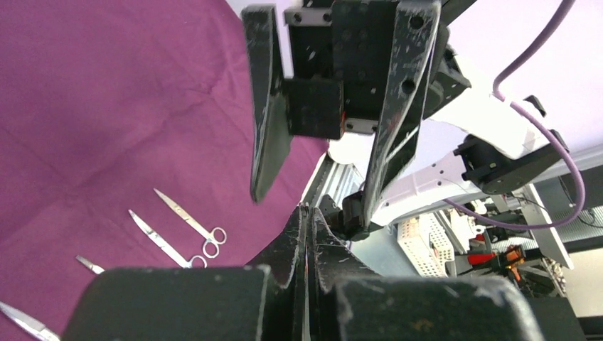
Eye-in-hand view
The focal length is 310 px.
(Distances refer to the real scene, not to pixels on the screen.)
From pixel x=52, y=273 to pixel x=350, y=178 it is 0.717 m.
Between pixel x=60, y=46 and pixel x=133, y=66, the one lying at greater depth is pixel x=133, y=66.
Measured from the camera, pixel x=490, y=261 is 3.151 m away.
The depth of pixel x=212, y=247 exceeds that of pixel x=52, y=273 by 0.157 m.
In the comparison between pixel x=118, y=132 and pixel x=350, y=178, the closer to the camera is pixel x=118, y=132.
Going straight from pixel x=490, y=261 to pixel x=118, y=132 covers 3.622 m.
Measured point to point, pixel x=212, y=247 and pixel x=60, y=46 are 0.345 m apart.
